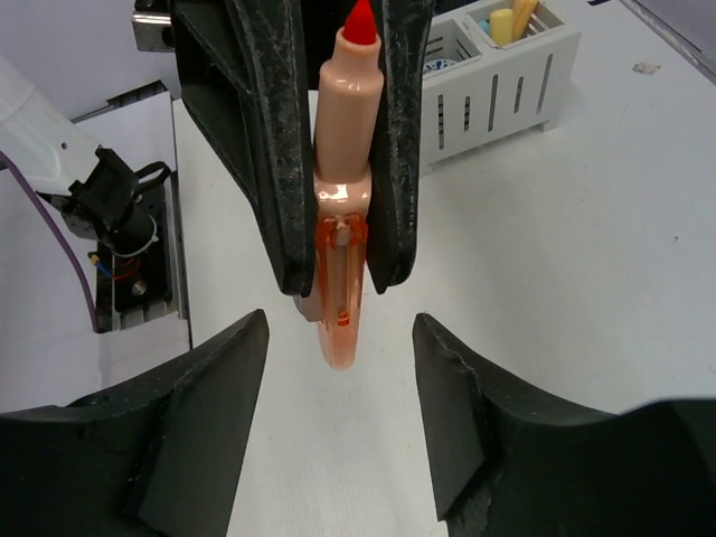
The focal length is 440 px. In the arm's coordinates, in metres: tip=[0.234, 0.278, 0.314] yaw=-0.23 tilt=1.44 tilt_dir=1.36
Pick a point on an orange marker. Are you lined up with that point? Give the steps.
Orange marker: at (351, 77)
Spot straight below the gripper: (339, 323)
Gap right in the image ≈ 0.019 m
Gap up in the image ≈ 0.002 m
Image right, in the arm's axes = (cos(yaw), sin(yaw)) = (cos(-0.23), sin(-0.23)) = (0.974, -0.228)
Image up, in the arm's axes = (-sin(yaw), cos(yaw)) = (0.228, 0.974)
Move = gap right × image right + gap up × image up = 0.019 × (0.974, -0.228) + 0.002 × (0.228, 0.974) = (0.019, -0.002) m
New position = tip + move = (0.234, 0.278) + (0.019, -0.002) = (0.253, 0.276) m
Distance to move = √(0.019² + (-0.002)²) = 0.019 m
Lined up (within 0.02 m)? 0.019 < 0.02, so yes
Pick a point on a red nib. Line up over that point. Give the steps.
Red nib: at (359, 30)
Spot straight below the gripper: (339, 323)
Gap right in the image ≈ 0.021 m
Gap up in the image ≈ 0.007 m
Image right, in the arm's axes = (cos(yaw), sin(yaw)) = (cos(-0.23), sin(-0.23)) = (0.974, -0.228)
Image up, in the arm's axes = (-sin(yaw), cos(yaw)) = (0.228, 0.974)
Move = gap right × image right + gap up × image up = 0.021 × (0.974, -0.228) + 0.007 × (0.228, 0.974) = (0.022, 0.002) m
New position = tip + move = (0.234, 0.278) + (0.022, 0.002) = (0.256, 0.280) m
Distance to move = √(0.022² + 0.002²) = 0.022 m
Already lined up (within 0.02 m)? 0.022 ≥ 0.02, so no
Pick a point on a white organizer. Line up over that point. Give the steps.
White organizer: at (500, 90)
Spot straight below the gripper: (339, 323)
Gap right in the image ≈ 0.132 m
Gap up in the image ≈ 0.356 m
Image right, in the arm's axes = (cos(yaw), sin(yaw)) = (cos(-0.23), sin(-0.23)) = (0.974, -0.228)
Image up, in the arm's axes = (-sin(yaw), cos(yaw)) = (0.228, 0.974)
Move = gap right × image right + gap up × image up = 0.132 × (0.974, -0.228) + 0.356 × (0.228, 0.974) = (0.210, 0.317) m
New position = tip + move = (0.234, 0.278) + (0.210, 0.317) = (0.444, 0.595) m
Distance to move = √(0.210² + 0.317²) = 0.380 m
Already lined up (within 0.02 m)? 0.380 ≥ 0.02, so no
